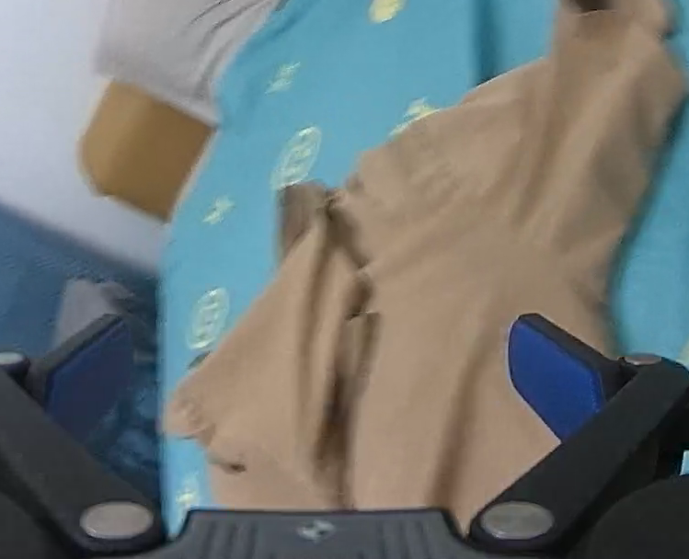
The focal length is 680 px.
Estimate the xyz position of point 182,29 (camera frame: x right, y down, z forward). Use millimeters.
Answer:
(-245, -372, 962)

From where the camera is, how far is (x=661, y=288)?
0.938ft

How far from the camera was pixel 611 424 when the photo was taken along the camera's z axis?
7.9 centimetres

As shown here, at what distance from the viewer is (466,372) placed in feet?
1.120

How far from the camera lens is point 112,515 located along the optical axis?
0.061 metres

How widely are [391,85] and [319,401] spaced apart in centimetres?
29.6

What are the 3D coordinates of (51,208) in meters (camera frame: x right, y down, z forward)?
(-0.616, -0.136, 1.348)

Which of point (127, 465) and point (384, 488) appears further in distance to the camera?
point (127, 465)

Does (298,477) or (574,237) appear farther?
(298,477)

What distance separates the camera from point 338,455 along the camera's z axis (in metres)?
0.421

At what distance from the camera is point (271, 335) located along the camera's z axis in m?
0.510

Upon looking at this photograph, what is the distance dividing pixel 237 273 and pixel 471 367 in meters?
0.420

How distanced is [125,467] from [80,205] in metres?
0.549

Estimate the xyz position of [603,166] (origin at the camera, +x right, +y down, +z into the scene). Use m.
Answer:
(0.128, -0.052, 0.317)

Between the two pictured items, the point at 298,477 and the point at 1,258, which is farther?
the point at 1,258

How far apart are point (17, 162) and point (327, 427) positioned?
3.659 ft

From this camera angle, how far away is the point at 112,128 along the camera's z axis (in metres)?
1.143

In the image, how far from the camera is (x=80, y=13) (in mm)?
1127

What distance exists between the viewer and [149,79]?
1042 millimetres

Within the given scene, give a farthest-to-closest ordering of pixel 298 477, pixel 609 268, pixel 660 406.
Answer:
1. pixel 298 477
2. pixel 609 268
3. pixel 660 406

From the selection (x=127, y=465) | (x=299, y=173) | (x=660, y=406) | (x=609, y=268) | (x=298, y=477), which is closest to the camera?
(x=660, y=406)

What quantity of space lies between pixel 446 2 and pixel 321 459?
1.264ft

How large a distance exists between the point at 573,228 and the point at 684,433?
0.812 feet
